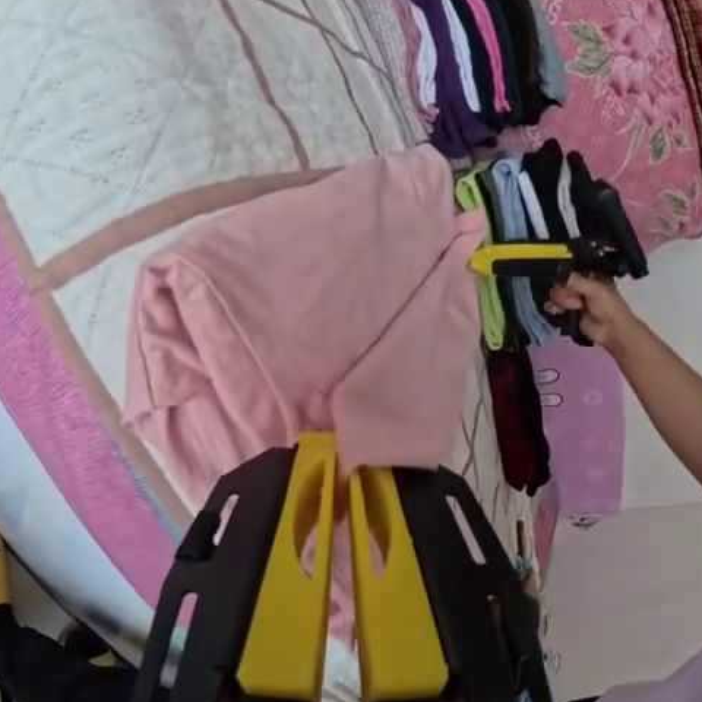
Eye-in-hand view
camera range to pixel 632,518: 168 cm
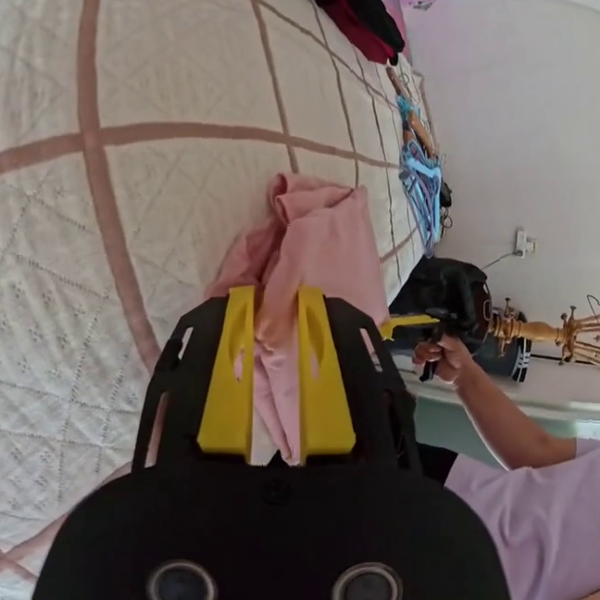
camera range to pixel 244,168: 19 cm
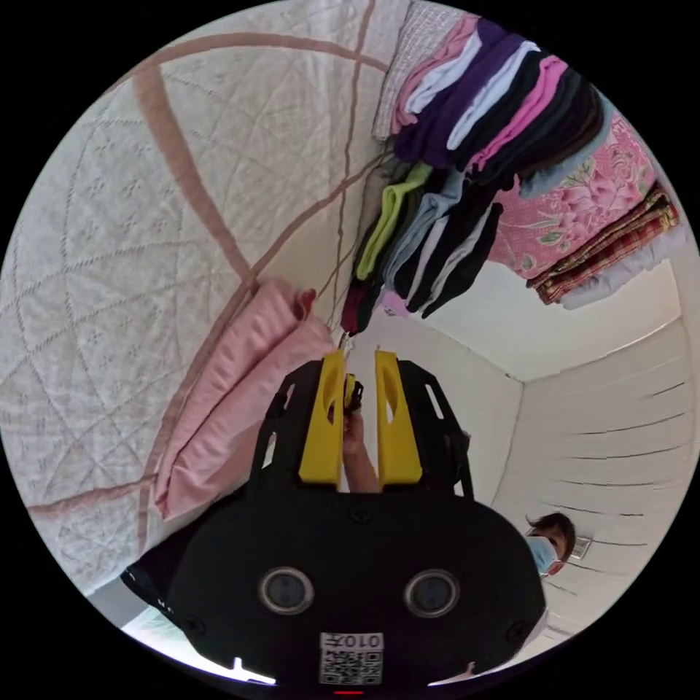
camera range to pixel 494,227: 33 cm
